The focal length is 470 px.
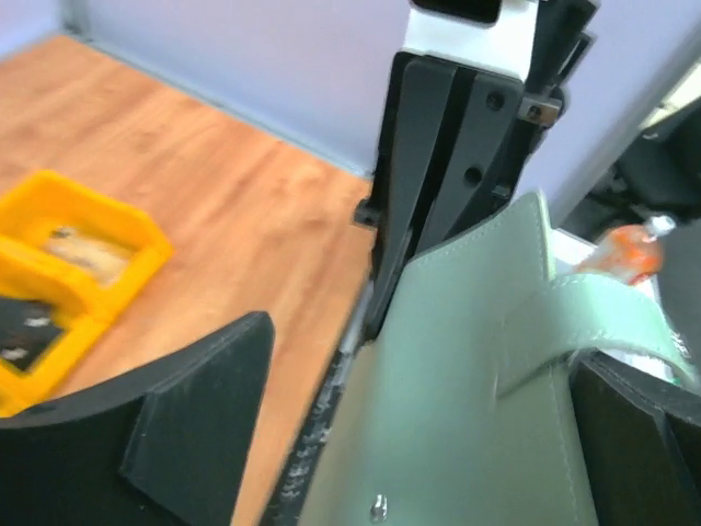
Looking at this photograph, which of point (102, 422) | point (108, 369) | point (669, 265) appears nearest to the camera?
point (102, 422)

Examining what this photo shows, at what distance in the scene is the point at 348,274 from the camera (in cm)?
77.5

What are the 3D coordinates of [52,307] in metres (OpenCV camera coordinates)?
(-0.355, 0.053, 0.601)

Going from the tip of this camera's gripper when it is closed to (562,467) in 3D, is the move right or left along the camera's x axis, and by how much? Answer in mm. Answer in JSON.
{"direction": "right", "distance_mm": 33}

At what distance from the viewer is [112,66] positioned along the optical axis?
924 mm

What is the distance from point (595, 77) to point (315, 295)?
56.8cm

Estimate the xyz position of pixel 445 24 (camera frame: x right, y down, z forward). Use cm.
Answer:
(4.2, -10.5, 20.5)

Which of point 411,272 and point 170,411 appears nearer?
point 170,411

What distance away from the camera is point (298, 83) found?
36.44 inches

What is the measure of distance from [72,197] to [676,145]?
2659 millimetres

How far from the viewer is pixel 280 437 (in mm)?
589

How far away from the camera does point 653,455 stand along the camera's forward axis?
2.80 inches

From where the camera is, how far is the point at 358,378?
0.19m

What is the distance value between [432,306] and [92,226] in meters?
0.63

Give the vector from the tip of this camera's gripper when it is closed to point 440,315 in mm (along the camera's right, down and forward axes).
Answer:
(16, -2, 12)

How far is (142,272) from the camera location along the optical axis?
2.089 feet

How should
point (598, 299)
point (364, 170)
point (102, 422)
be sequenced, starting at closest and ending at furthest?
point (102, 422)
point (598, 299)
point (364, 170)

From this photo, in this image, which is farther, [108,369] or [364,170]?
[364,170]

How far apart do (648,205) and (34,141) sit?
2.28m

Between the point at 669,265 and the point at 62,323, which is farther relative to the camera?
the point at 669,265

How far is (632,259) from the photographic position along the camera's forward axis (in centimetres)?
78.5

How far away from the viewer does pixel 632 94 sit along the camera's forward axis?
2.379ft

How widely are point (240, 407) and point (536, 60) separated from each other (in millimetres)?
229

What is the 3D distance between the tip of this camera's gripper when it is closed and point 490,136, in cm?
9.8

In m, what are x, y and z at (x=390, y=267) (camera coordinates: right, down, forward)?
(0.017, 0.002, 0.191)

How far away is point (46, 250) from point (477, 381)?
2.202 ft

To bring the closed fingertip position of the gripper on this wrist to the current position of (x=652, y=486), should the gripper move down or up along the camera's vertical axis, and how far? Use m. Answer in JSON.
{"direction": "down", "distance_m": 0.017}
